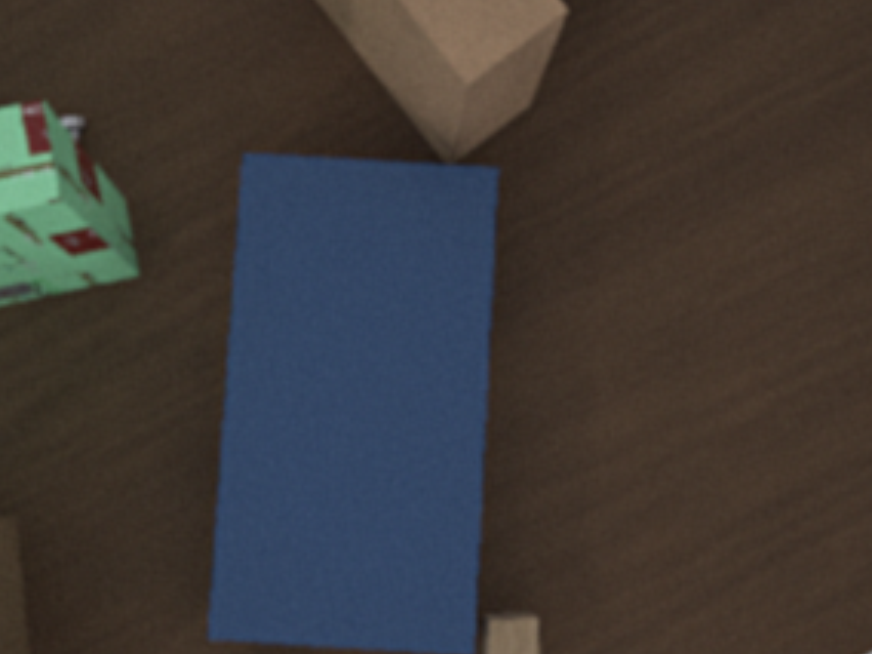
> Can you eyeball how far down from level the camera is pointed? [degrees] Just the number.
80
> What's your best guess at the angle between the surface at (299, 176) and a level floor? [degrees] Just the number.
0
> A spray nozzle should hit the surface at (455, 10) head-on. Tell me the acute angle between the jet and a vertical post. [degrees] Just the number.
0
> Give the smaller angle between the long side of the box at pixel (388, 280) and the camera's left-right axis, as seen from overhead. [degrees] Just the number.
87
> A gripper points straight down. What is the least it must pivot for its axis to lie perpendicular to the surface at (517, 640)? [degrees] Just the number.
0
